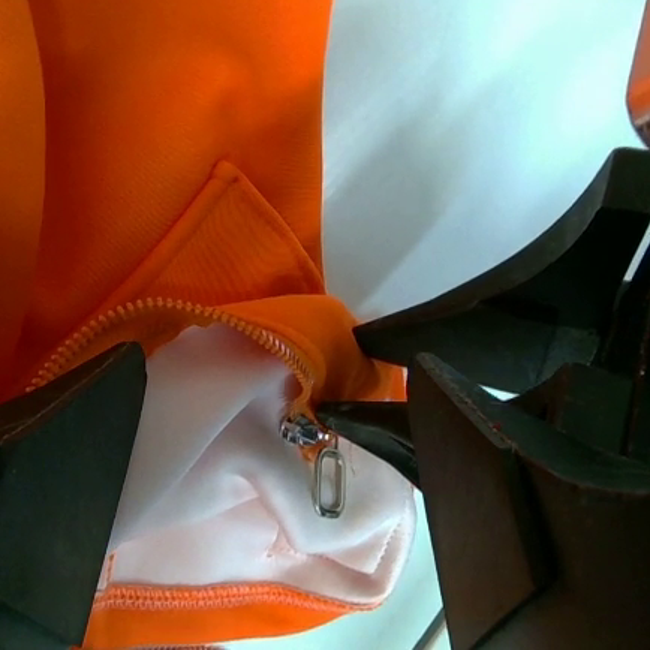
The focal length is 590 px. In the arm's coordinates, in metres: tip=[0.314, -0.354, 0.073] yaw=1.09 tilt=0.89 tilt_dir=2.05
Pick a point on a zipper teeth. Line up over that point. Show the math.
Zipper teeth: pixel (75, 346)
Going straight down, the gripper lands at: (217, 336)
Gap right in the picture: about -0.040 m
Gap up in the picture: about 0.003 m
Picture right, in the arm's axes = (cos(yaw), sin(yaw)) = (cos(1.09), sin(1.09)) = (0.462, 0.887)
Picture up, in the arm's axes = (-sin(yaw), cos(yaw)) = (-0.887, 0.462)
Move = gap right * picture right + gap up * picture up = -0.040 * (0.462, 0.887) + 0.003 * (-0.887, 0.462) = (-0.021, -0.034) m
Goal = tip + move = (0.314, -0.354) + (-0.021, -0.034) = (0.293, -0.388) m
Distance to move = sqrt((-0.021)^2 + (-0.034)^2) = 0.040 m
Lined up already (within 0.02 m)? 0.040 >= 0.02, so no
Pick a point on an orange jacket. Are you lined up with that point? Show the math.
Orange jacket: pixel (68, 119)
Going straight down, the gripper lands at: (217, 336)
Gap right in the picture: about -0.036 m
Gap up in the picture: about 0.060 m
Picture right, in the arm's axes = (cos(yaw), sin(yaw)) = (cos(1.09), sin(1.09)) = (0.462, 0.887)
Picture up, in the arm's axes = (-sin(yaw), cos(yaw)) = (-0.887, 0.462)
Move = gap right * picture right + gap up * picture up = -0.036 * (0.462, 0.887) + 0.060 * (-0.887, 0.462) = (-0.070, -0.004) m
Goal = tip + move = (0.314, -0.354) + (-0.070, -0.004) = (0.244, -0.358) m
Distance to move = sqrt((-0.070)^2 + (-0.004)^2) = 0.070 m
Lined up (within 0.02 m)? 0.070 >= 0.02, so no
